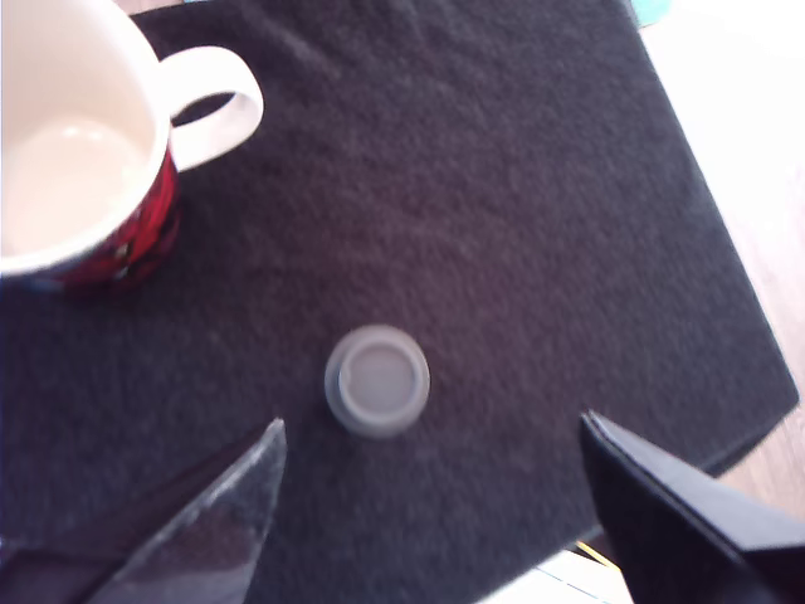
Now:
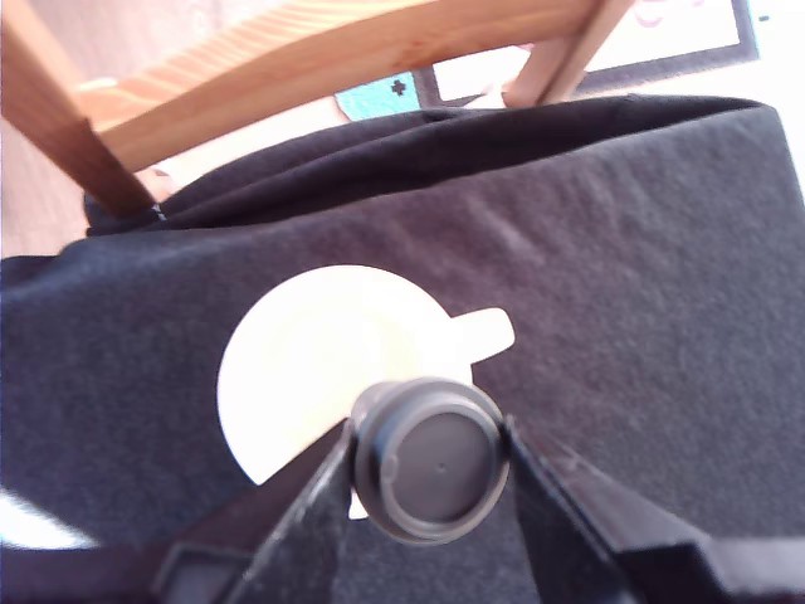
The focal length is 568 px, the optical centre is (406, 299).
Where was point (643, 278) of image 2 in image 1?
[459, 93]
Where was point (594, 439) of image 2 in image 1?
[419, 270]
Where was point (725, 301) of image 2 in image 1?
[554, 117]
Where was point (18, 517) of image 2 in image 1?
out of view
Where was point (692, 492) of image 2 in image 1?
[540, 324]
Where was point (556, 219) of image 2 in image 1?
[350, 29]
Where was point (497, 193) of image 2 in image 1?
[279, 1]
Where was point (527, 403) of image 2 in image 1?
[335, 233]
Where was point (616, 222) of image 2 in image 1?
[421, 32]
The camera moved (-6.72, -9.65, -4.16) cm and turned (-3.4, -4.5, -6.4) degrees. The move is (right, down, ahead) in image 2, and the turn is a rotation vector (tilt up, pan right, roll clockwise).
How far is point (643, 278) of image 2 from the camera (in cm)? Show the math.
In image 1: (459, 93)
Lens distortion: small
With the camera's turn undone = (459, 93) rotated by (3.4, 4.5, 6.4) degrees = (532, 61)
Shift in y = 61 - 278 = -217 px
Pixels from centre = 61 - 299 = -238 px
Depth = (focal length * move down - pixels from centre * move ahead) / shift = (568 * (-9.65) - (-238) * (-4.16)) / (-217) = (-5481.2 - 990.08) / (-217) = -6471.28 / (-217) = 29.8 cm
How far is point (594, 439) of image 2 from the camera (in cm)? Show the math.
In image 1: (419, 270)
Lens distortion: small
With the camera's turn undone = (419, 270) rotated by (3.4, 4.5, 6.4) degrees = (469, 240)
Shift in y = 240 - 439 = -199 px
Pixels from centre = 240 - 299 = -59 px
Depth = (focal length * move down - pixels from centre * move ahead) / shift = (568 * (-9.65) - (-59) * (-4.16)) / (-199) = (-5481.2 - 245.44) / (-199) = -5726.64 / (-199) = 28.8 cm
